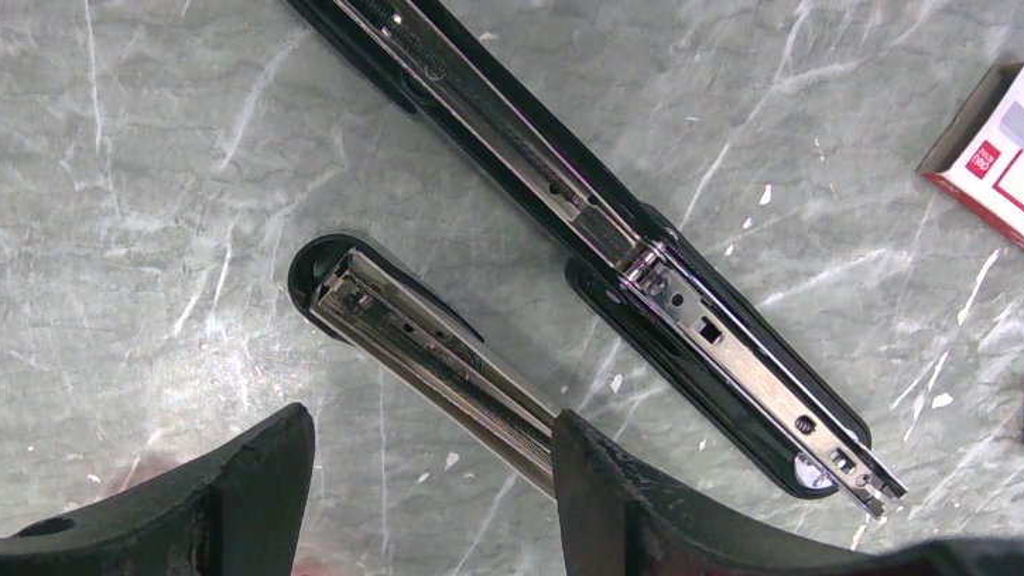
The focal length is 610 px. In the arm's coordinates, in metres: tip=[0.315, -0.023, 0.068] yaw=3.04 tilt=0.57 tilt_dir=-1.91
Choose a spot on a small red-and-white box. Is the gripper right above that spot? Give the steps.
Small red-and-white box: pixel (987, 163)
Going straight down, the gripper lands at: (417, 354)
Error right in the image ≈ 0.192 m
Error up in the image ≈ 0.057 m
Image right, in the arm's axes = (cos(yaw), sin(yaw)) = (cos(3.04), sin(3.04)) = (-0.995, 0.101)
Image up, in the arm's axes = (-sin(yaw), cos(yaw)) = (-0.101, -0.995)
Move = error right × image right + error up × image up = 0.192 × (-0.995, 0.101) + 0.057 × (-0.101, -0.995) = (-0.197, -0.037) m
Goal = tip + move = (0.315, -0.023) + (-0.197, -0.037) = (0.118, -0.060) m
Distance to move = √((-0.197)² + (-0.037)²) = 0.200 m
Lined up (within 0.02 m)? 0.200 ≥ 0.02, so no
